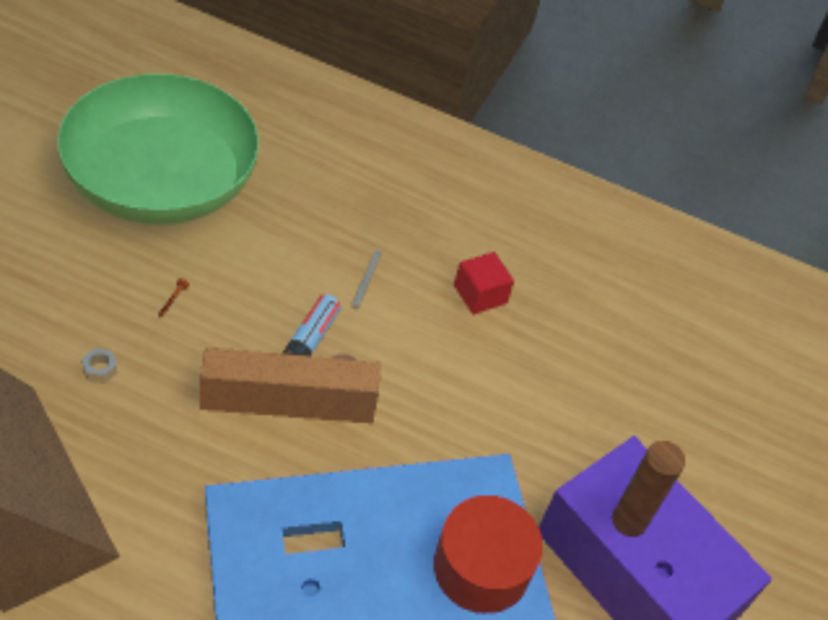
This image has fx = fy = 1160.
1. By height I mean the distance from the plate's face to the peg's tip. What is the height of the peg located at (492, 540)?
3 cm
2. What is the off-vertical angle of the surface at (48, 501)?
27 deg
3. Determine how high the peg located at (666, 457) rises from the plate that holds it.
6 cm
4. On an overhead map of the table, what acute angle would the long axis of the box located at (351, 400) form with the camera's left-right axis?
1 deg
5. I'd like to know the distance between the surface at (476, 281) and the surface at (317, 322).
10 cm
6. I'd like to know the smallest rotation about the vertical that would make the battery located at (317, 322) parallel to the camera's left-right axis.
66 deg
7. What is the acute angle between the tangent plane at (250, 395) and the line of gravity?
1 deg
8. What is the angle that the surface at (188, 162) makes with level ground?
0 deg
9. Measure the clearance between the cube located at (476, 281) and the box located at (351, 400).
8 cm
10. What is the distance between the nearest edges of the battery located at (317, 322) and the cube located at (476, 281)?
7 cm
